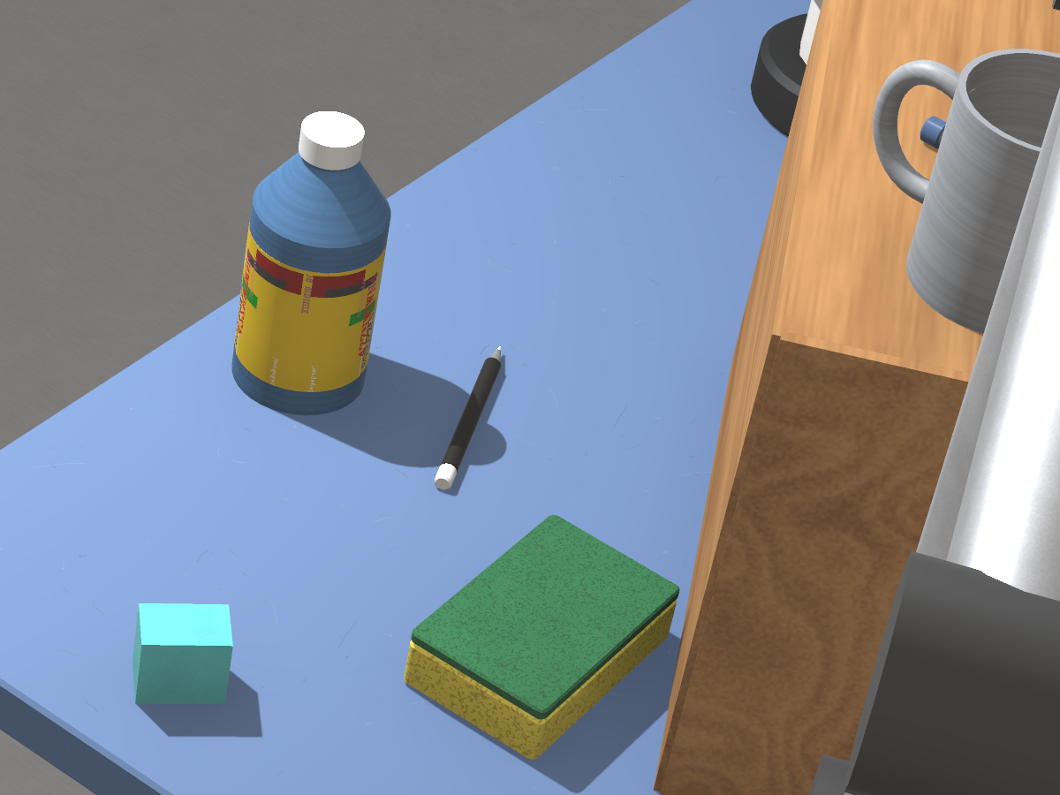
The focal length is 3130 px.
distant one of the sponge located at (541, 635), the mug located at (970, 171)	The sponge.
the bottle located at (312, 274) z distance from camera	5 ft.
the pen located at (468, 421) depth	5 ft.
sensor-to-pixel (859, 613) distance	4 ft.
range to pixel (341, 231)	5 ft.
